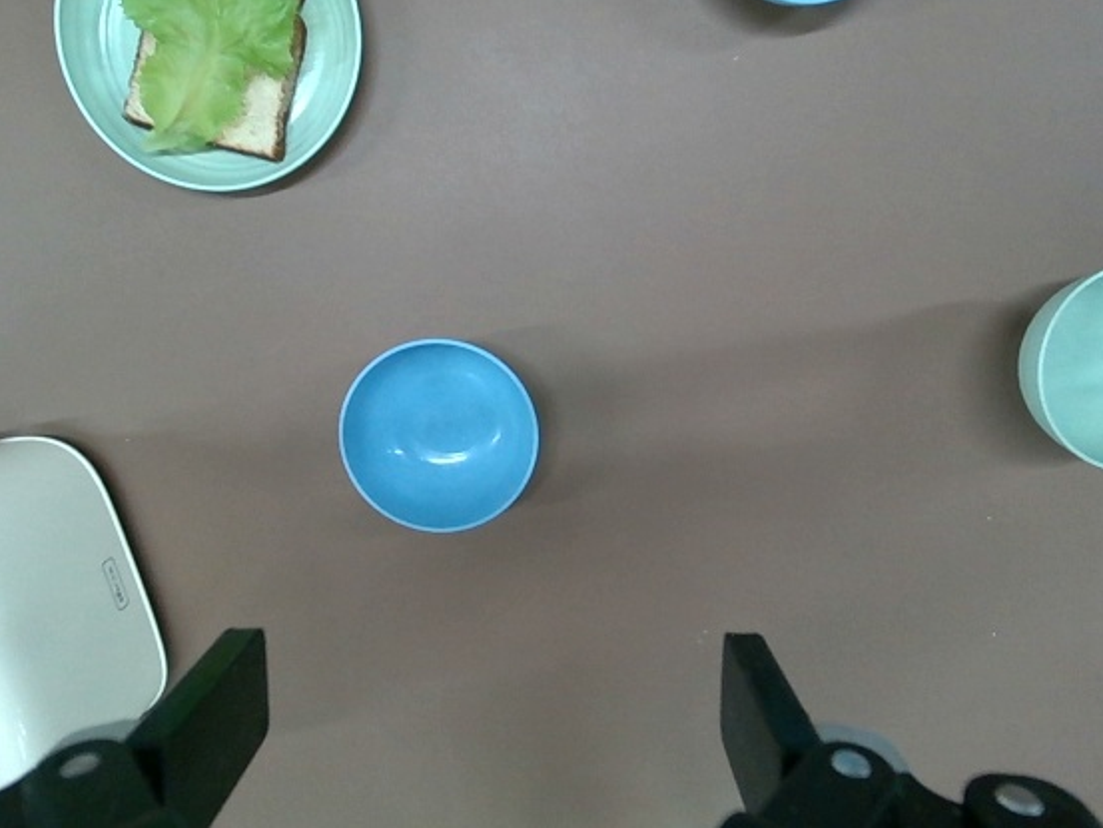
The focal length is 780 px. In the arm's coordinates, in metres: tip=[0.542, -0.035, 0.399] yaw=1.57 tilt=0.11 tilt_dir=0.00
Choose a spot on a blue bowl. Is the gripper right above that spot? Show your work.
Blue bowl: at (441, 433)
Going straight down, the gripper lands at: (532, 333)
Gap right in the image ≈ -0.068 m
Gap up in the image ≈ -0.071 m
Image right, in the arm's axes = (cos(yaw), sin(yaw)) = (cos(1.57), sin(1.57)) = (0.001, 1.000)
Image up, in the arm's axes = (-sin(yaw), cos(yaw)) = (-1.000, 0.001)
Move = gap right · image right + gap up · image up = -0.068 · (0.001, 1.000) + (-0.071) · (-1.000, 0.001) = (0.071, -0.068) m
New position = tip + move = (0.542, -0.035) + (0.071, -0.068) = (0.613, -0.103) m
Distance to move = √(0.071² + (-0.068)²) = 0.098 m
Lined up (within 0.02 m)? 0.098 ≥ 0.02, so no
